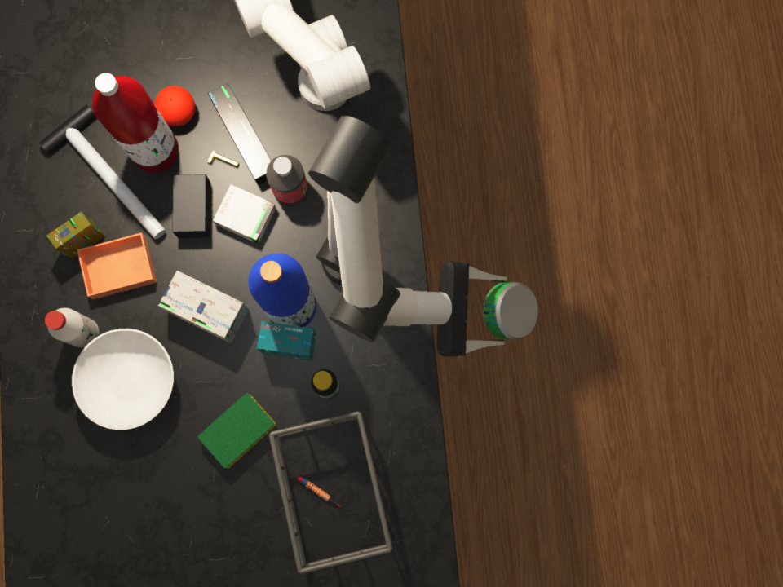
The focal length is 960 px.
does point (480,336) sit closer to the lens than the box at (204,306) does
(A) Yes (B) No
B
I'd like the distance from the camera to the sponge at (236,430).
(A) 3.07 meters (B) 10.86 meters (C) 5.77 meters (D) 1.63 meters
D
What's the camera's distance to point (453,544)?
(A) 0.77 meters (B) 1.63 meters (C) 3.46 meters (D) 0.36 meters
B
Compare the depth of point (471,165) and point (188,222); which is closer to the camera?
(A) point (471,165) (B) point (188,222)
B
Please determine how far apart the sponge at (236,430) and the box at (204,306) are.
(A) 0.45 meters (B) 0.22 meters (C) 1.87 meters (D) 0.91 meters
B
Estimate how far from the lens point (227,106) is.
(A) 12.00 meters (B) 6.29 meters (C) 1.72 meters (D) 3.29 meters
C
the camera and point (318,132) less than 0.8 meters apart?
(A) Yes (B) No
B
